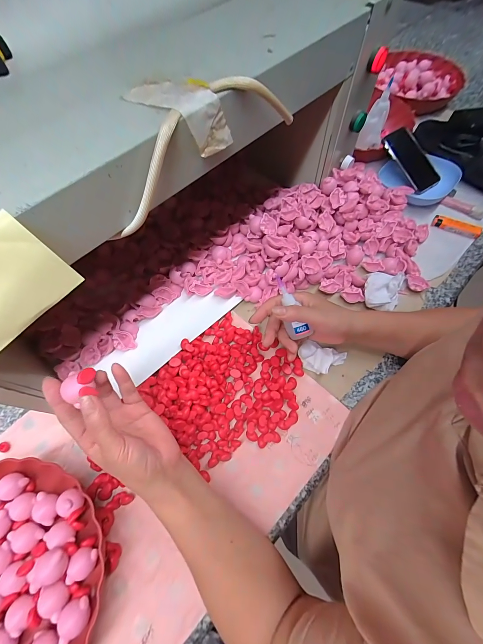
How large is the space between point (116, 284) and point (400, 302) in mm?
484

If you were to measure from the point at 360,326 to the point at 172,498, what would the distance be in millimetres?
298

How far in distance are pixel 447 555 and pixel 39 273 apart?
33.2 cm

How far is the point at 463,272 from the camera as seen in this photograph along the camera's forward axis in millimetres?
475

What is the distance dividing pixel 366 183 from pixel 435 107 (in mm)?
391

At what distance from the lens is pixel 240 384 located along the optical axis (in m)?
0.395

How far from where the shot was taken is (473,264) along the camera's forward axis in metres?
0.483

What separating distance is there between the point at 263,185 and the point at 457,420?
0.548m

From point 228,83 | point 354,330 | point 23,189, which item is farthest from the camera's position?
point 354,330

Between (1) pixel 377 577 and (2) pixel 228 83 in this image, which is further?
(2) pixel 228 83

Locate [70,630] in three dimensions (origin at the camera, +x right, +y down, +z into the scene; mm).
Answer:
(-173, 311, 272)

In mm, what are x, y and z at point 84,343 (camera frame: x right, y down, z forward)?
(-237, 33, 407)

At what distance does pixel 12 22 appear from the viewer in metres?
0.395

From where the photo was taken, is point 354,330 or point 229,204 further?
point 229,204

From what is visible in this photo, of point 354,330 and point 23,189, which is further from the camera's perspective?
point 354,330

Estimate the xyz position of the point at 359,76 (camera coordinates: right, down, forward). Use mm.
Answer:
(166, -347, 380)

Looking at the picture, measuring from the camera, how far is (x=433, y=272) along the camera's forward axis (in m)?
0.473

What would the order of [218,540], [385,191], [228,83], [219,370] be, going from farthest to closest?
[385,191]
[219,370]
[218,540]
[228,83]

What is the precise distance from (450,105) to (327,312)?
72.1 centimetres

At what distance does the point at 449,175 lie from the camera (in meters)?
0.545

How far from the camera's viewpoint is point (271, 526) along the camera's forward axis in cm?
32.8

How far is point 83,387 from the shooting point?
0.254m

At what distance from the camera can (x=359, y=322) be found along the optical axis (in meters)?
0.357
